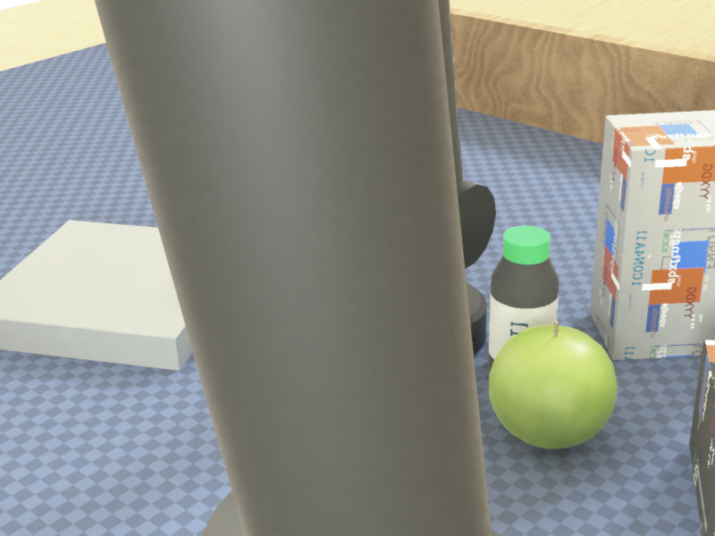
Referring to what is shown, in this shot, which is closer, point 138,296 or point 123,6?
point 123,6

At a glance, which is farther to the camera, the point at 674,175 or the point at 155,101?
the point at 674,175

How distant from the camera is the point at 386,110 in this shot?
0.717 ft

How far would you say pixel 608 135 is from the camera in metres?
0.719

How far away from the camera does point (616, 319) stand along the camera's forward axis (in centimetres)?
72.3

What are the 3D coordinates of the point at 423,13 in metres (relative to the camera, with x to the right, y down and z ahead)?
(0.014, -0.053, 0.221)

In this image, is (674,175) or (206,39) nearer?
(206,39)

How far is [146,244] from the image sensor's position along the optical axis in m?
0.864

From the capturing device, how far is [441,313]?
0.835 ft

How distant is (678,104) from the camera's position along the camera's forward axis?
3.376 ft

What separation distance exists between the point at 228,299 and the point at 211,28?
6.6 cm

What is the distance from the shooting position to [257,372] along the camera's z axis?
249 millimetres

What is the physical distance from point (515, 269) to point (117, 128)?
0.656 metres

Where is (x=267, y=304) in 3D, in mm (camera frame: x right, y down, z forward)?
(-20, 8, 236)

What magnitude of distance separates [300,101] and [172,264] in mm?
64

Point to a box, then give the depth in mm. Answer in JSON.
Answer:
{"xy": [96, 298], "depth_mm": 785}

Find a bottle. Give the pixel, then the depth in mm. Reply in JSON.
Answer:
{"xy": [522, 287], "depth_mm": 681}

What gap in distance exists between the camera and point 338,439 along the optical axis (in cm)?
25.6

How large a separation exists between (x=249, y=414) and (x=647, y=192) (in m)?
0.477
